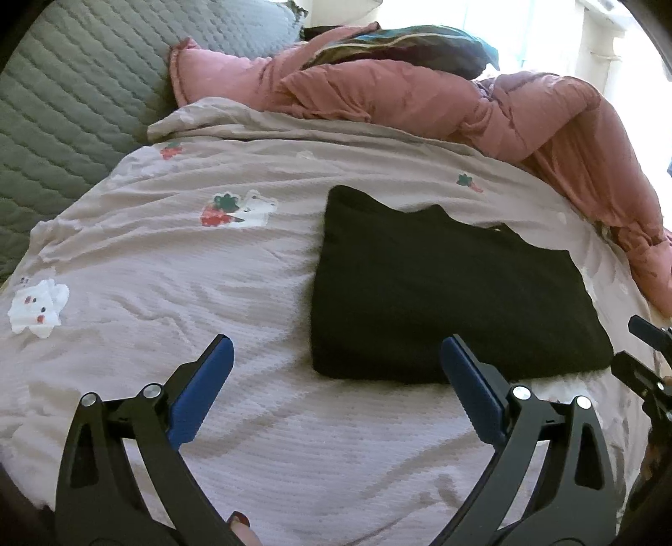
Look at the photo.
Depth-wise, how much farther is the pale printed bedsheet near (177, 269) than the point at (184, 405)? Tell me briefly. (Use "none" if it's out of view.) That's about 6.4in.
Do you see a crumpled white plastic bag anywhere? no
